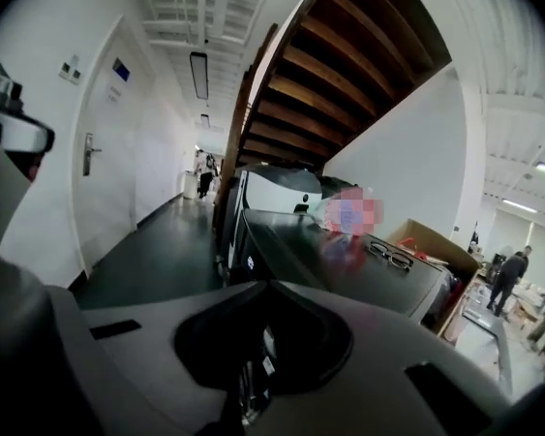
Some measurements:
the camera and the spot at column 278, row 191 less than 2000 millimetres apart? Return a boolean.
true

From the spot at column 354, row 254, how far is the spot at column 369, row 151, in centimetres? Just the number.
159.7

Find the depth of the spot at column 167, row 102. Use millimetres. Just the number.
1759

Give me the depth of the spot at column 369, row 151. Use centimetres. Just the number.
139.8

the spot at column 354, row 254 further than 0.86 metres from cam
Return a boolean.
false

